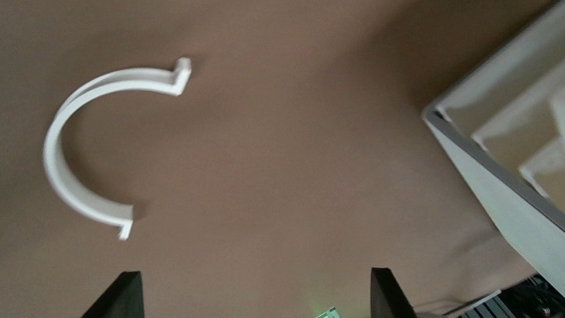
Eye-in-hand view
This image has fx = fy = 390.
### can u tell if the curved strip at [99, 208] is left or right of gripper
Left.

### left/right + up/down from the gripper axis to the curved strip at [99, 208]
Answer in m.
Left: 0.171 metres, down: 0.033 metres.

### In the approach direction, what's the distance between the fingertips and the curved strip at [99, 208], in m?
About 0.211 metres.

